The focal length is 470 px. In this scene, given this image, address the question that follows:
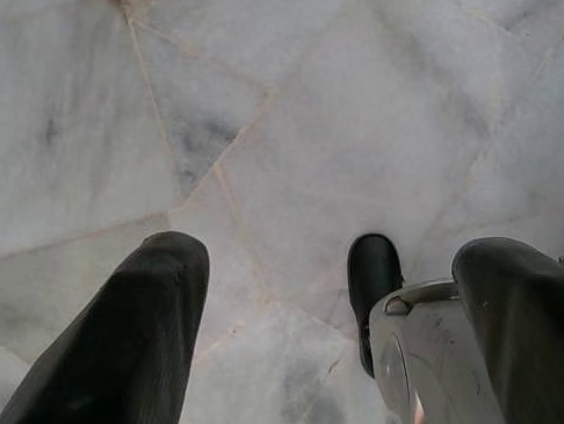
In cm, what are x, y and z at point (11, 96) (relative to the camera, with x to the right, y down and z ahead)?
(-37.2, -15.8, 66.4)

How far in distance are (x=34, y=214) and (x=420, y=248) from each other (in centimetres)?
52.9

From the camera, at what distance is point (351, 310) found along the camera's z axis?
0.619 m

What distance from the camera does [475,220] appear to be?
0.596 meters

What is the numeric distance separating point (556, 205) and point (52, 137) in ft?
2.227

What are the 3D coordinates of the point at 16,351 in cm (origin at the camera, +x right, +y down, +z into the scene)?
(-37.6, 19.8, 67.3)

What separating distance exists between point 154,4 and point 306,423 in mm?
600

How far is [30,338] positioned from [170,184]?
0.979ft

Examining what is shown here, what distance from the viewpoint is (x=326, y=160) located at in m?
0.614

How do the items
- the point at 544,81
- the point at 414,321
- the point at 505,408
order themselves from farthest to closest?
the point at 544,81 > the point at 414,321 > the point at 505,408

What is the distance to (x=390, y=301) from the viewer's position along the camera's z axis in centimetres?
32.4

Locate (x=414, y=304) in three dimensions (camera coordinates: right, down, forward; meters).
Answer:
(0.087, 0.060, 0.297)

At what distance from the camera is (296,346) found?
0.629 metres

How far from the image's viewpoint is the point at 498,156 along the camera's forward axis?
59.6cm

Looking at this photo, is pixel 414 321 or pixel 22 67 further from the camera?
pixel 22 67

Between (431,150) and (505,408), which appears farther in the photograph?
(431,150)

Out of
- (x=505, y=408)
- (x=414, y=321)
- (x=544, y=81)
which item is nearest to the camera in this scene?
(x=505, y=408)

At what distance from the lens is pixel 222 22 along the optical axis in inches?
24.56

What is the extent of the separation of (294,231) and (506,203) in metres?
0.280

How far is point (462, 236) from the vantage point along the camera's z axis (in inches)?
23.55

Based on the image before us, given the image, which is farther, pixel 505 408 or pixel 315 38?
pixel 315 38

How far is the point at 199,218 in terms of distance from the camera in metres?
0.631

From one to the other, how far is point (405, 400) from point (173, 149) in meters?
0.456
